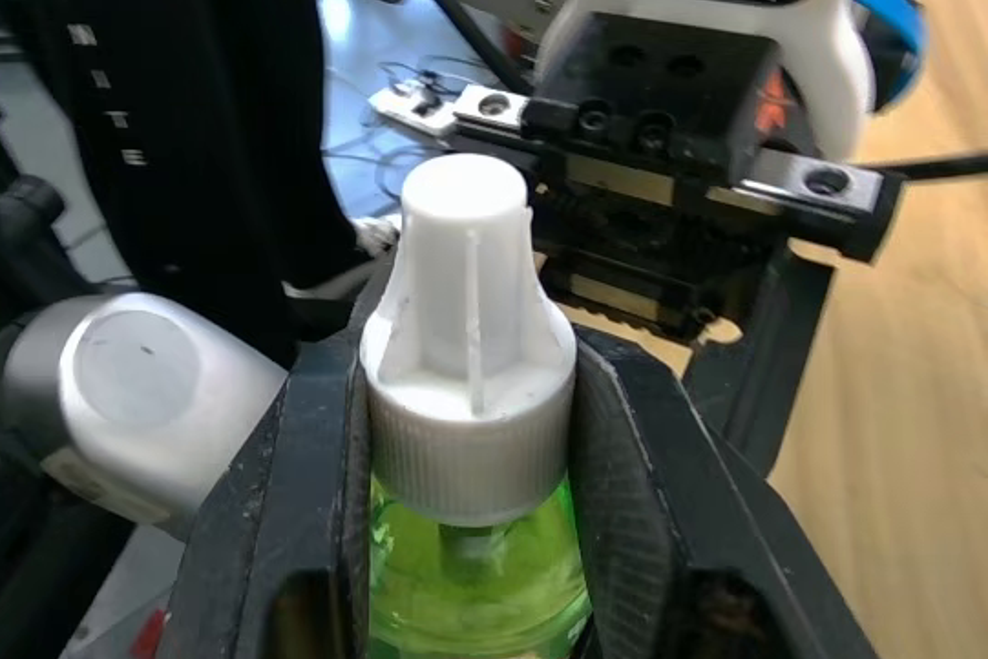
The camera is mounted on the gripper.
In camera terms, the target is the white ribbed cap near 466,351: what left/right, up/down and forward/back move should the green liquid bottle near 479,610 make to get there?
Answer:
left 0.003 metres, up 0.036 metres, back 0.015 metres
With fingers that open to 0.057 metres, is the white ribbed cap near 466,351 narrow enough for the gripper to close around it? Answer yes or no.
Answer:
yes
